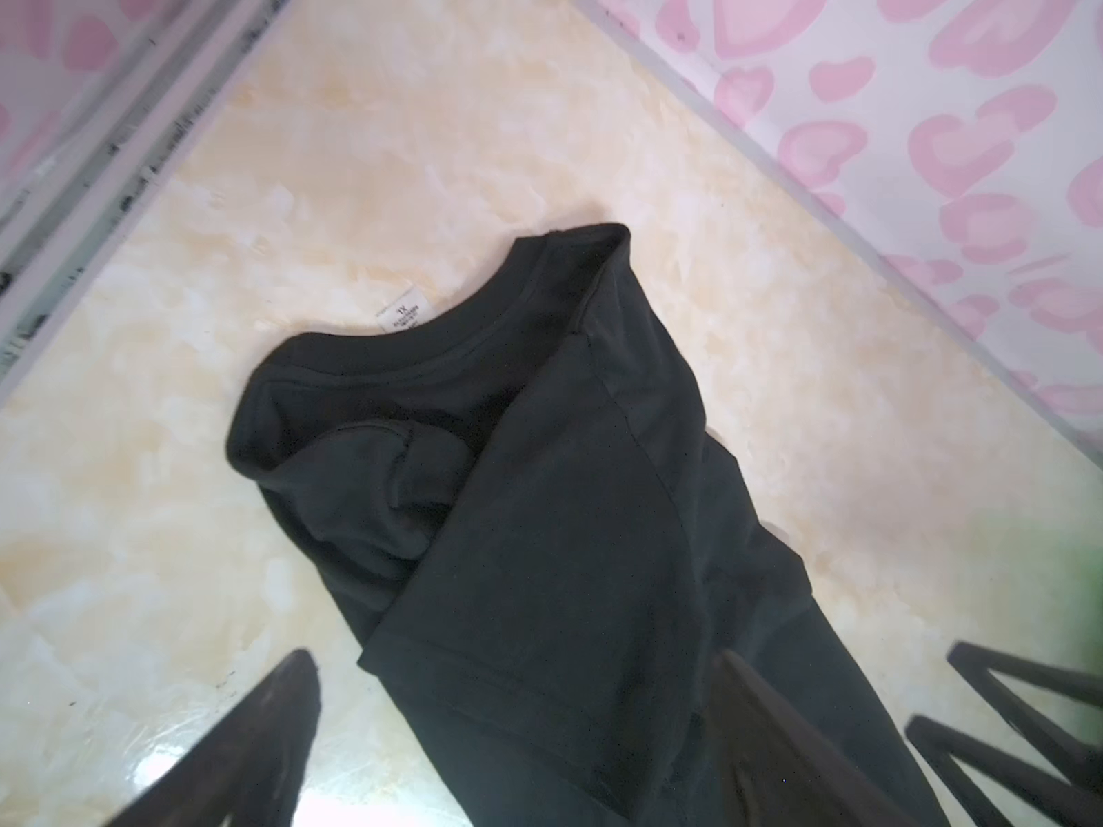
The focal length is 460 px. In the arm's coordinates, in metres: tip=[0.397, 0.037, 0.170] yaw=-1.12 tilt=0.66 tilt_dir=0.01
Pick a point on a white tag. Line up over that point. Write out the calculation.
White tag: at (407, 314)
Where the gripper would land: (410, 557)
Gap right in the picture ≈ -0.002 m
Gap up in the picture ≈ 0.123 m
Picture right, in the arm's axes = (cos(yaw), sin(yaw)) = (cos(-1.12), sin(-1.12)) = (0.436, -0.900)
Picture up, in the arm's axes = (-sin(yaw), cos(yaw)) = (0.900, 0.436)
Move = gap right · picture right + gap up · picture up = -0.002 · (0.436, -0.900) + 0.123 · (0.900, 0.436) = (0.110, 0.055) m
New position = tip + move = (0.397, 0.037) + (0.110, 0.055) = (0.507, 0.092) m
Length of the move = √(0.110² + 0.055²) = 0.123 m
Lined up already (within 0.02 m)? 0.123 ≥ 0.02, so no
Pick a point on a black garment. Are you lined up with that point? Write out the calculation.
Black garment: at (493, 475)
Where the gripper would land: (410, 557)
Gap right in the picture ≈ 0.044 m
Gap up in the picture ≈ 0.038 m
Picture right, in the arm's axes = (cos(yaw), sin(yaw)) = (cos(-1.12), sin(-1.12)) = (0.436, -0.900)
Picture up, in the arm's axes = (-sin(yaw), cos(yaw)) = (0.900, 0.436)
Move = gap right · picture right + gap up · picture up = 0.044 · (0.436, -0.900) + 0.038 · (0.900, 0.436) = (0.053, -0.023) m
New position = tip + move = (0.397, 0.037) + (0.053, -0.023) = (0.450, 0.014) m
Length of the move = √(0.053² + (-0.023)²) = 0.058 m
Lined up (within 0.02 m)? 0.058 ≥ 0.02, so no
